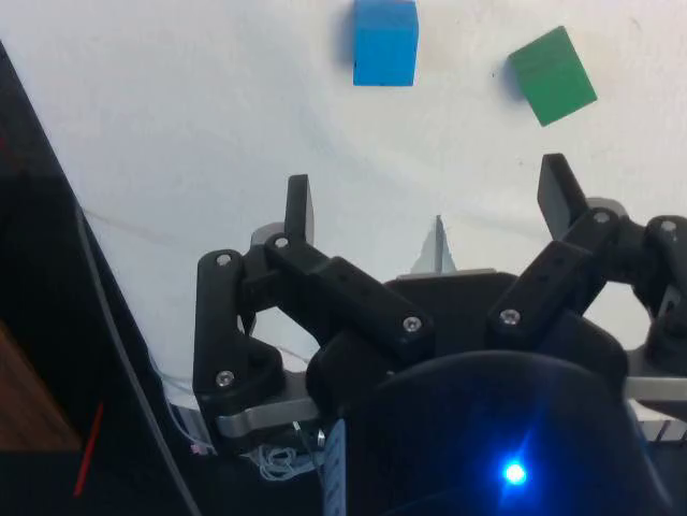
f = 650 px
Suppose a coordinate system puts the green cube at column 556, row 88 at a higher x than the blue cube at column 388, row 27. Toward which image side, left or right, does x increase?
right
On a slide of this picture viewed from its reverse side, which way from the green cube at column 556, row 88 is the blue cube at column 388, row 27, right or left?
right
